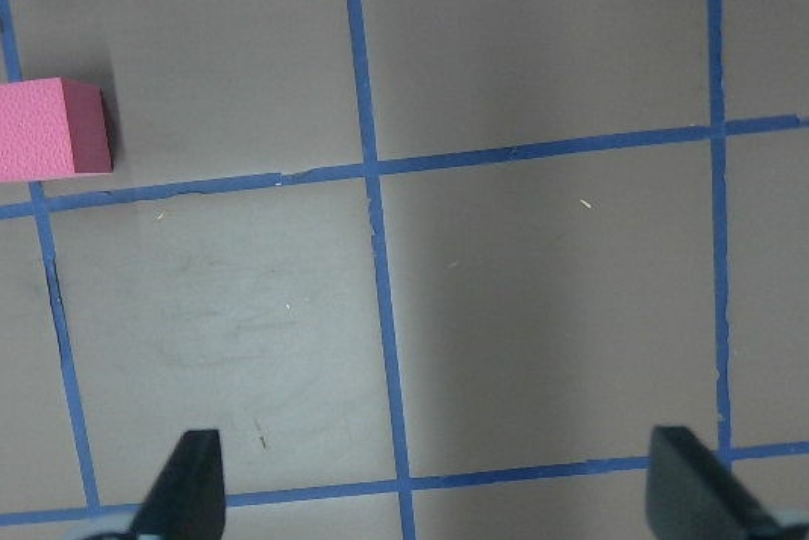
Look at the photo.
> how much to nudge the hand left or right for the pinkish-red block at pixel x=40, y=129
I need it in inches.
9.2 to the left
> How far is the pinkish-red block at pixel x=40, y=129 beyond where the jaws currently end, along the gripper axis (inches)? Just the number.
11.7
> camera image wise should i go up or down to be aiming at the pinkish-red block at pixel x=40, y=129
up
